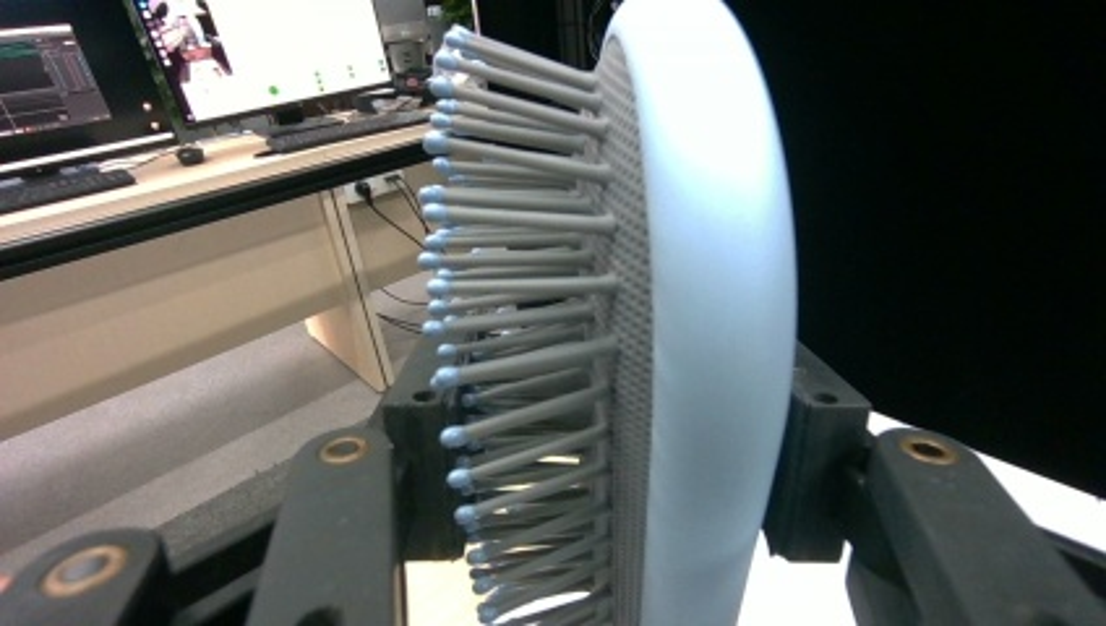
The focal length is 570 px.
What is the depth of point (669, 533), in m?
0.07
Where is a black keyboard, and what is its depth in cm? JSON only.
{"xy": [48, 189], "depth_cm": 125.8}
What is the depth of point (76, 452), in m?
1.66
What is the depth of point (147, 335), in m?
1.29
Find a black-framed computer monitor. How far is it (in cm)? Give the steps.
Location: (254, 58)
Edges: (155, 63), (387, 63)
Apparent span = 387 - 155 = 232 px
Physical span ≈ 64.7 cm
Depth = focal length * physical span / apparent span = 570 * 64.7 / 232 = 159.0 cm
